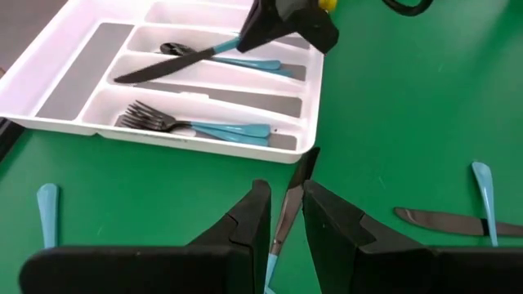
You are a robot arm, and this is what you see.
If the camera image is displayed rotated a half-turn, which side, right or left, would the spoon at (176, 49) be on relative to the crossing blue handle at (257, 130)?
Right
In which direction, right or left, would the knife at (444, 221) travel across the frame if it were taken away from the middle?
Right
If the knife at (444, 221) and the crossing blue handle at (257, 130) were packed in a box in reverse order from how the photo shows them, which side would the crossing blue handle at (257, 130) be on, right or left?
Right
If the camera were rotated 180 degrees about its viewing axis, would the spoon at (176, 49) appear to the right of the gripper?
Yes
